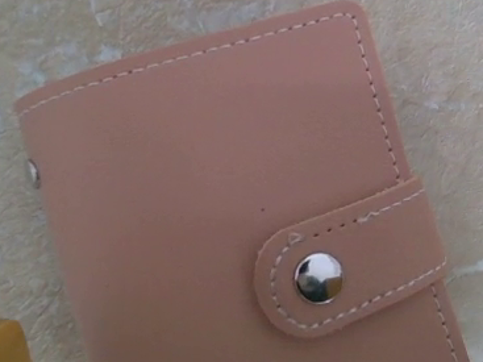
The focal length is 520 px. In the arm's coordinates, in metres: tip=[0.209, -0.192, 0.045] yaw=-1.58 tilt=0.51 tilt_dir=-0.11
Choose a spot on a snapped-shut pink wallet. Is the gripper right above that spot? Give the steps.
Snapped-shut pink wallet: pixel (249, 249)
Going straight down, the gripper lands at: (276, 335)
Offset right in the image ≈ -0.005 m
Offset up in the image ≈ 0.016 m
Image right, in the arm's axes = (cos(yaw), sin(yaw)) = (cos(-1.58), sin(-1.58)) = (-0.009, -1.000)
Image up, in the arm's axes = (-sin(yaw), cos(yaw)) = (1.000, -0.009)
Move = offset right × image right + offset up × image up = -0.005 × (-0.009, -1.000) + 0.016 × (1.000, -0.009) = (0.016, 0.005) m
Goal = tip + move = (0.209, -0.192) + (0.016, 0.005) = (0.225, -0.187) m
Length of the move = √(0.016² + 0.005²) = 0.017 m
Lined up (within 0.02 m)? 0.017 < 0.02, so yes
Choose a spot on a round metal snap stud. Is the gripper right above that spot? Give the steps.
Round metal snap stud: pixel (317, 273)
Going straight down, the gripper lands at: (276, 335)
Offset right in the image ≈ 0.007 m
Offset up in the image ≈ 0.012 m
Image right, in the arm's axes = (cos(yaw), sin(yaw)) = (cos(-1.58), sin(-1.58)) = (-0.009, -1.000)
Image up, in the arm's axes = (-sin(yaw), cos(yaw)) = (1.000, -0.009)
Move = offset right × image right + offset up × image up = 0.007 × (-0.009, -1.000) + 0.012 × (1.000, -0.009) = (0.012, -0.007) m
Goal = tip + move = (0.209, -0.192) + (0.012, -0.007) = (0.221, -0.199) m
Length of the move = √(0.012² + (-0.007)²) = 0.014 m
Lined up (within 0.02 m)? 0.014 < 0.02, so yes
